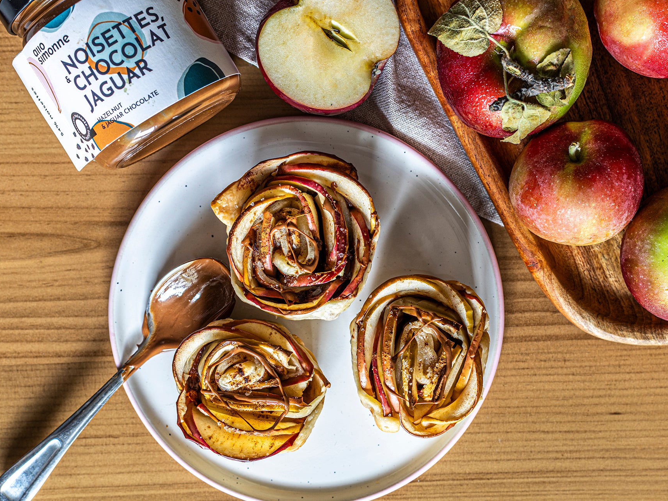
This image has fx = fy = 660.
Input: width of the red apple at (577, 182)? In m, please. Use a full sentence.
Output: The span of the red apple at (577, 182) from edge to edge is 0.067 meters.
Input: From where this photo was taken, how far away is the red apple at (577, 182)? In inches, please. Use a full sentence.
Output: Seen from the camera, the red apple at (577, 182) lies at a depth of 12.6 inches.
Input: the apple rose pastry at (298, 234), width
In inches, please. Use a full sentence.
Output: The apple rose pastry at (298, 234) has a width of 3.0 inches.
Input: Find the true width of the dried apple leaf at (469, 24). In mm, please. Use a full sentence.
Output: To grasp the dried apple leaf at (469, 24), the gripper must open about 25 millimeters.
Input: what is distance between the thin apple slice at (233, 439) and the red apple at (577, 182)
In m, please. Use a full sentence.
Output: The vector from the thin apple slice at (233, 439) to the red apple at (577, 182) has a length of 0.215 meters.
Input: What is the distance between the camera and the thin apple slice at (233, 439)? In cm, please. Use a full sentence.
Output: The distance between the lens and the thin apple slice at (233, 439) is 34.0 centimeters.
